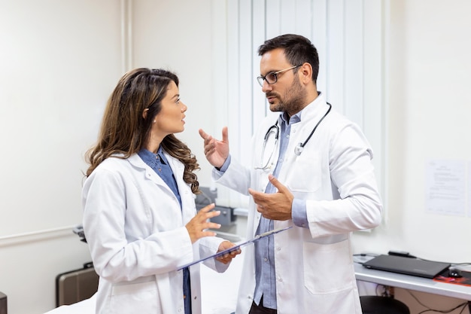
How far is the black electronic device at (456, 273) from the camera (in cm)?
190.3
